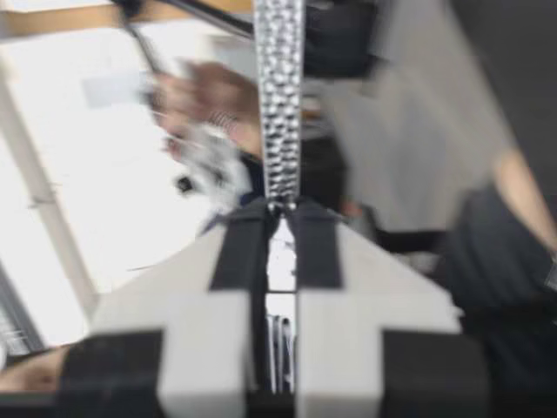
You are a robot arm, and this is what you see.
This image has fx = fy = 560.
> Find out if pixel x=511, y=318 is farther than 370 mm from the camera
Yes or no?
yes
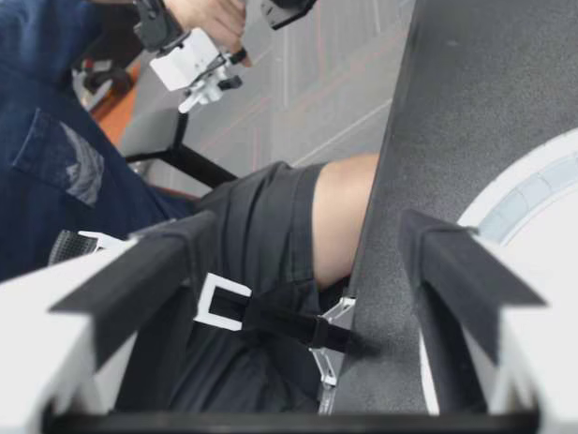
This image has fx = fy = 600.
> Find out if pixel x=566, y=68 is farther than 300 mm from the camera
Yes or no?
yes
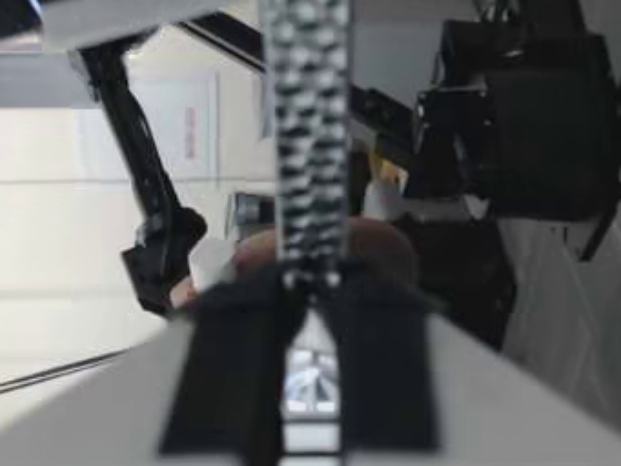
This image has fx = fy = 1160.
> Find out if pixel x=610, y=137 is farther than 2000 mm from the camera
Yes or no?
no
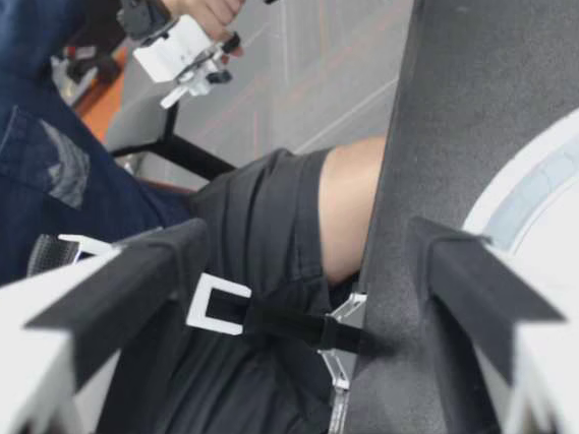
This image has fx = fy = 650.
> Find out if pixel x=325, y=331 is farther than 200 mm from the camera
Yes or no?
yes
